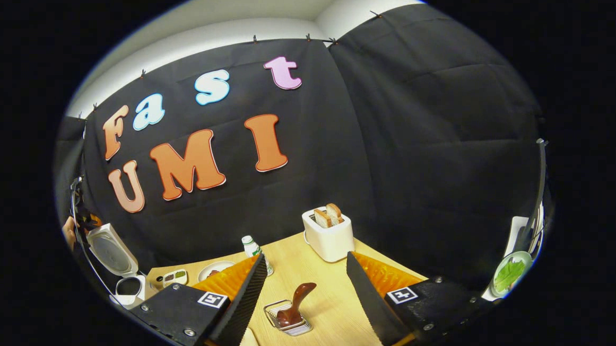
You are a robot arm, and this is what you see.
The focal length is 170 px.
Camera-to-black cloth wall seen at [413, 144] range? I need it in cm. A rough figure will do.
67 cm
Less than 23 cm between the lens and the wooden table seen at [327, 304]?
no
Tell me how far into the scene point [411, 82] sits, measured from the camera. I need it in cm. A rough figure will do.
56 cm
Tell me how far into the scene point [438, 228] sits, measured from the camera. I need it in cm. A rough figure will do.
60 cm
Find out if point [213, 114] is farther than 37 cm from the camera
yes
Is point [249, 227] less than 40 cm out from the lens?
no
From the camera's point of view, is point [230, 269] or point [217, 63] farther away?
point [217, 63]
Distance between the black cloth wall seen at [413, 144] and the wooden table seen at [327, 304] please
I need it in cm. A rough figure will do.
78 cm
